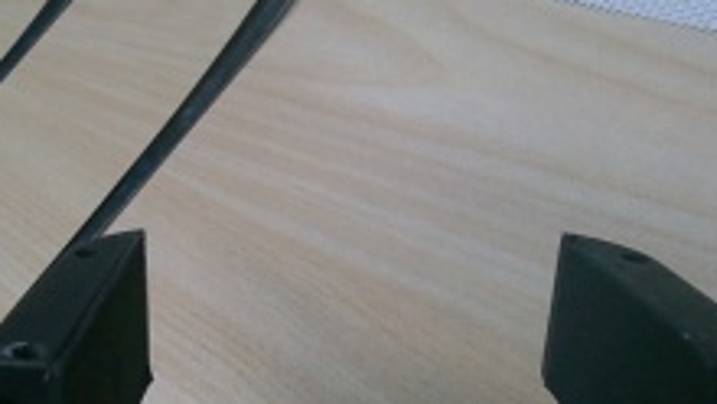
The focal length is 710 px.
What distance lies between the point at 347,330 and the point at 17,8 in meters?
0.183

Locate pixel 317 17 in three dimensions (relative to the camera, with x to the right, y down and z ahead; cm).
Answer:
(-1.1, -4.9, 19.2)

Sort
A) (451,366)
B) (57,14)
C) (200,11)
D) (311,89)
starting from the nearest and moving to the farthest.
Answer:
(451,366)
(311,89)
(200,11)
(57,14)

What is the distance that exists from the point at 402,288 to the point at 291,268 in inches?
1.01

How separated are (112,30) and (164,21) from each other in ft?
0.065

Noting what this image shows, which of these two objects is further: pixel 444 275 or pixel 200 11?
pixel 200 11

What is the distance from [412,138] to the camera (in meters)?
0.163

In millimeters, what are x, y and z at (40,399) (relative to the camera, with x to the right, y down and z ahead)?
(-30, 18, 63)

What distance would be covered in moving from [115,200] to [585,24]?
121mm

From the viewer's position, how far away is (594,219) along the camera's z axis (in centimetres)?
14.1

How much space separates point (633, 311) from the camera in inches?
3.27

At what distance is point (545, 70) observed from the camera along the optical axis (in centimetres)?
16.1

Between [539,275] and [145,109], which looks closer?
[539,275]

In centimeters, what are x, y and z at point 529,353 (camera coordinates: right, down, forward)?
(3.1, 2.8, 13.1)

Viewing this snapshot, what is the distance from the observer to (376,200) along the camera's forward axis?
15.7 cm

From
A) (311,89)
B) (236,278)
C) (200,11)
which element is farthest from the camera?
(200,11)

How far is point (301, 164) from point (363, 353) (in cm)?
5.0

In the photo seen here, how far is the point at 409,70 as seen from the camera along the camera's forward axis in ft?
0.567

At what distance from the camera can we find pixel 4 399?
0.062 meters

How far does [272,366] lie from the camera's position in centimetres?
14.4

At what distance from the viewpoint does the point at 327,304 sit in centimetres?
14.8

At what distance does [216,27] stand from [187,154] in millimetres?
44
